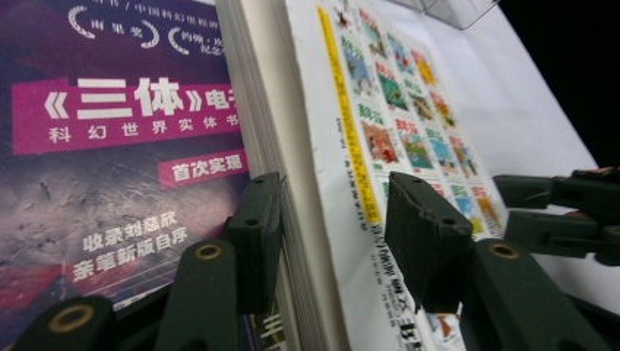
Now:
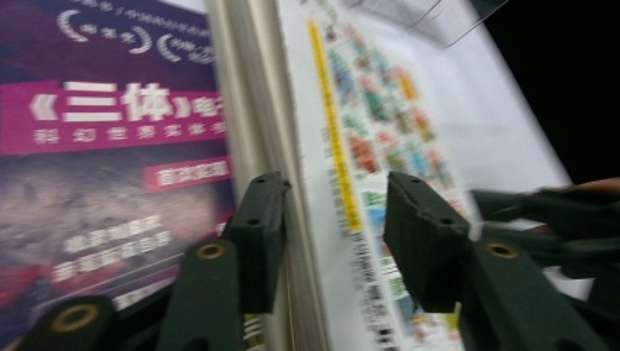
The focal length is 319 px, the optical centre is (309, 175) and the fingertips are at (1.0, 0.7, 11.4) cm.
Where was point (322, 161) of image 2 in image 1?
[338, 152]
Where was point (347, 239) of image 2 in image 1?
[367, 231]
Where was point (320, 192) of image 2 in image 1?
[336, 185]
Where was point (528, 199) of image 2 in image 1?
[560, 184]
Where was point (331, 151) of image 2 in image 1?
[345, 142]
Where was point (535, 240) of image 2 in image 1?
[571, 226]
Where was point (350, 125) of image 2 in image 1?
[365, 114]
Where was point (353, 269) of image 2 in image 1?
[374, 262]
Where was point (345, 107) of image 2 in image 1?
[360, 95]
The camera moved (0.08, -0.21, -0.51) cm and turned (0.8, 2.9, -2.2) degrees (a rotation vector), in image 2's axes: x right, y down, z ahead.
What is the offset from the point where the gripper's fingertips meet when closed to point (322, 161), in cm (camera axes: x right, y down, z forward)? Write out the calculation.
Same point in image 1: (338, 152)
Lens distortion: small
Corrected for the turn = (338, 152) rotated by (-0.8, -2.9, 2.2) degrees = (323, 157)
Shift in y = 157 − 161 = -4 px, too small to triangulate
Depth by eye ≈ 13.5 cm
Right of the camera = (x − centre x) × depth / focal length = (322 − 309) × 13.5 / 319 = 0.6 cm
Down from the camera = (y − centre y) × depth / focal length = (161 − 175) × 13.5 / 319 = -0.6 cm
From the fingertips = (right, down, depth) − fingertips = (0.6, -0.6, 13.5) − (1.0, 0.7, 11.4) = (-0.4, -1.3, 2.1) cm
Between the fingers? no
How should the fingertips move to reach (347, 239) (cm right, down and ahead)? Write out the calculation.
Same point in image 1: (367, 231)
Lens distortion: small
Corrected for the turn = (367, 231) rotated by (-0.8, -2.9, 2.2) degrees = (348, 237)
Shift in y = 237 − 239 = -2 px, too small to triangulate
Depth by eye ≈ 11.5 cm
Right of the camera = (x − centre x) × depth / focal length = (347 − 309) × 11.5 / 319 = 1.4 cm
Down from the camera = (y − centre y) × depth / focal length = (239 − 175) × 11.5 / 319 = 2.3 cm
From the fingertips = (right, down, depth) − fingertips = (1.4, 2.3, 11.5) − (1.0, 0.7, 11.4) = (0.4, 1.6, 0.1) cm
Between the fingers? maybe
